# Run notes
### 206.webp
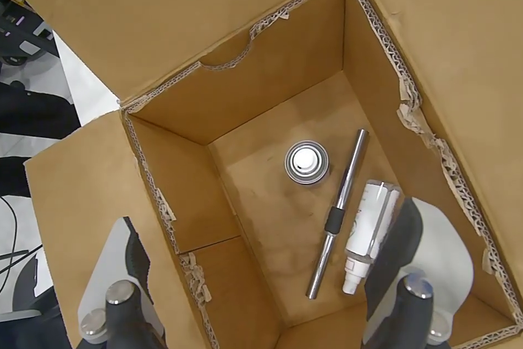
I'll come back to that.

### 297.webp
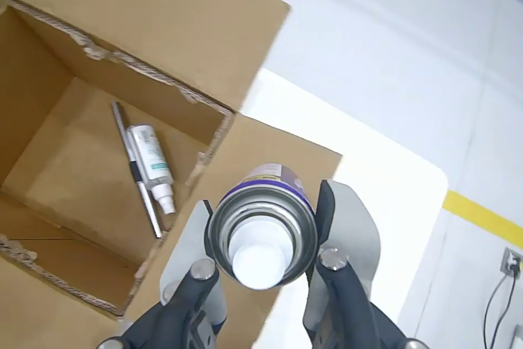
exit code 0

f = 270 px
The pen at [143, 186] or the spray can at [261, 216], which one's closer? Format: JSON {"estimate": "spray can"}
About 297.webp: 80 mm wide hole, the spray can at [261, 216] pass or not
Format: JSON {"estimate": true}
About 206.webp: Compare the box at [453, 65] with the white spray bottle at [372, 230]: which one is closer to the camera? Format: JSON {"estimate": "box"}
